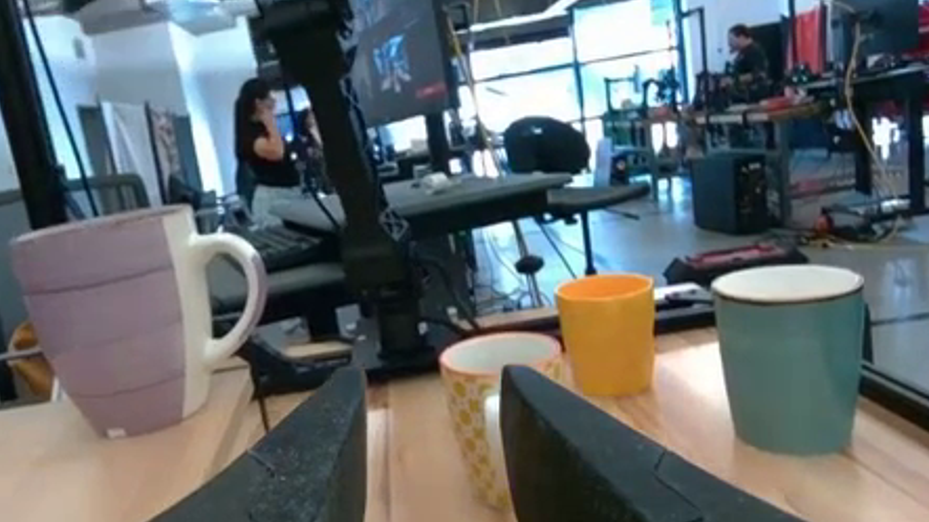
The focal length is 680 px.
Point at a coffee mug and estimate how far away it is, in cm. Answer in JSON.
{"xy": [110, 271], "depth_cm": 30.6}
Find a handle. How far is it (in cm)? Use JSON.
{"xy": [210, 246], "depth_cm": 33.4}
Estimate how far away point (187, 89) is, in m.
5.137
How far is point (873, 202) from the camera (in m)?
4.288
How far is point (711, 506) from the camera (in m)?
0.062
